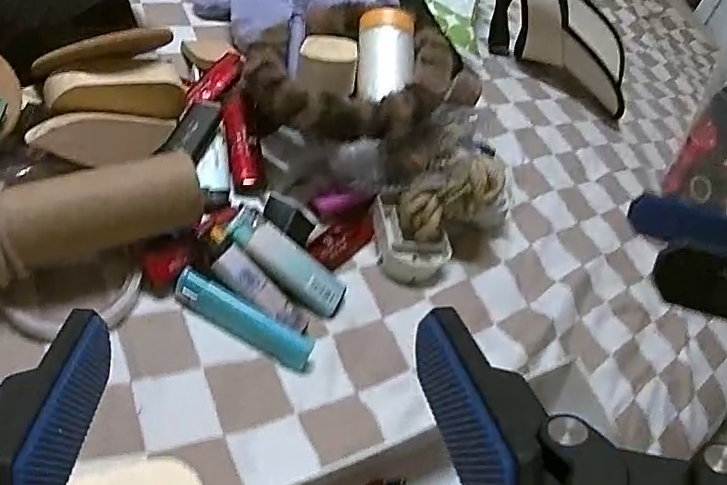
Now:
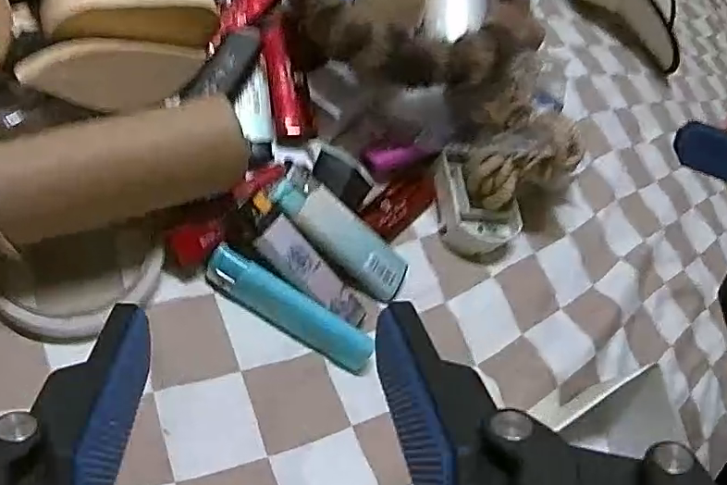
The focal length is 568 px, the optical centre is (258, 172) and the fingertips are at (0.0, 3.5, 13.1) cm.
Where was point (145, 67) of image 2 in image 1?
[126, 133]
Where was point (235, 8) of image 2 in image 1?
[201, 85]
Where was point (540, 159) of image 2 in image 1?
[461, 195]
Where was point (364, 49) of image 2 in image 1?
[302, 112]
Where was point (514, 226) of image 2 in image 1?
[445, 254]
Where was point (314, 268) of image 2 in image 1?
[262, 287]
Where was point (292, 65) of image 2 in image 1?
[248, 130]
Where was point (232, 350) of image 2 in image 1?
[195, 352]
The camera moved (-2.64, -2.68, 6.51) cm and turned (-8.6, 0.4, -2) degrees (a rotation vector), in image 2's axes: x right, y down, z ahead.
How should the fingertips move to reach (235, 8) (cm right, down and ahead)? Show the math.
Match in image 1: (201, 85)
Lens distortion: small
Corrected for the turn = (201, 85) rotated by (8.6, -0.4, 2) degrees = (200, -7)
Shift in x = 200 - 235 = -35 px
Pixels from centre = 200 - 258 = -58 px
Depth = (focal length * move right - pixels from centre * move ahead) / shift = (568 * (-2.64) - (-58) * 6.51) / (-35) = (-1499.52 - (-377.58)) / (-35) = -1121.94 / (-35) = 32.1 cm
Right of the camera: about -1.3 cm
Down from the camera: about -9.5 cm
Offset = (right, down, depth) - fingertips = (-1.3, -9.5, 32.1) - (0.0, 3.5, 13.1) = (-1.3, -13.0, 19.0) cm
Would the fingertips close on that exact spot? no
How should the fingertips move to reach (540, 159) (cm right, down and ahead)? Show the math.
Match in image 1: (461, 195)
Lens distortion: too large to triangulate
Depth: about 28.8 cm
Right of the camera: about 15.7 cm
Down from the camera: about -0.7 cm
Offset = (right, down, depth) - fingertips = (15.7, -0.7, 28.8) - (0.0, 3.5, 13.1) = (15.7, -4.2, 15.7) cm
Would the fingertips close on that exact spot? no
